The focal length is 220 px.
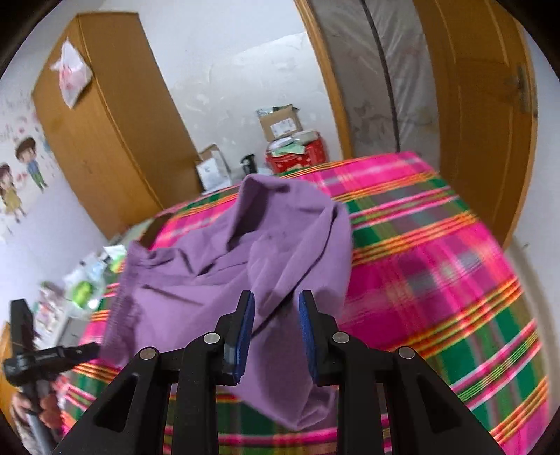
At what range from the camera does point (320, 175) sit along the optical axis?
0.451 m

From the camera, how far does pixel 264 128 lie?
3.592 ft

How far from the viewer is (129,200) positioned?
100.5cm

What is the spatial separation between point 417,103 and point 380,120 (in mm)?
352

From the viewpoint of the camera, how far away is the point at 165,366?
0.063 meters

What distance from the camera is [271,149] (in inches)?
44.07

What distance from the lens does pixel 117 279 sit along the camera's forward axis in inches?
16.08

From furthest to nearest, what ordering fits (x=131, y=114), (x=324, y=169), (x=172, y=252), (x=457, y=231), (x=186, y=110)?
1. (x=186, y=110)
2. (x=131, y=114)
3. (x=324, y=169)
4. (x=172, y=252)
5. (x=457, y=231)

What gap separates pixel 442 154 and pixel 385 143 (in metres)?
0.497

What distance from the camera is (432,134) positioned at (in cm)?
121.0

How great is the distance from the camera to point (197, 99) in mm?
1103

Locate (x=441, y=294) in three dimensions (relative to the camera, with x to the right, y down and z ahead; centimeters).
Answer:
(17.7, 5.9, 18.1)

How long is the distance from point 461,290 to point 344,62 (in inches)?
59.22

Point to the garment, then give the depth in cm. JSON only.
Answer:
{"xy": [244, 252], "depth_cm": 27.9}

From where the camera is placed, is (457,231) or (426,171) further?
(426,171)

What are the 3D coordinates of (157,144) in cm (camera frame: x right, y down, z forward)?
(-69.0, -54.2, 99.8)

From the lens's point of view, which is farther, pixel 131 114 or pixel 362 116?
pixel 362 116

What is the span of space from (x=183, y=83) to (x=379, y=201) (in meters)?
1.408
